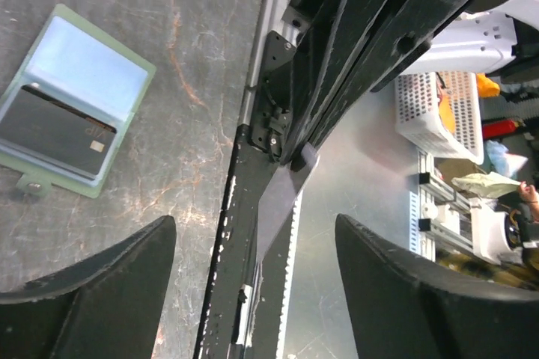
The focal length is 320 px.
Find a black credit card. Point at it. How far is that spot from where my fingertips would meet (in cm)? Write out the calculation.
Where the fingertips would meet: pixel (253, 221), depth: about 14.9 cm
Black credit card: pixel (44, 127), depth: about 29.6 cm
Forward = object depth - fingertip depth = 29.6 - 14.9 = 14.7 cm
Right of the fingertips: about -19.5 cm
Down from the fingertips: about -6.8 cm
Distance = sqrt(forward^2 + right^2 + down^2) = sqrt(14.7^2 + (-19.5)^2 + (-6.8)^2) = 25.3 cm
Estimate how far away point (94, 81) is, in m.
0.330
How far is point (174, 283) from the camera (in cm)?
35.2
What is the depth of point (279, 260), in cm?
45.0
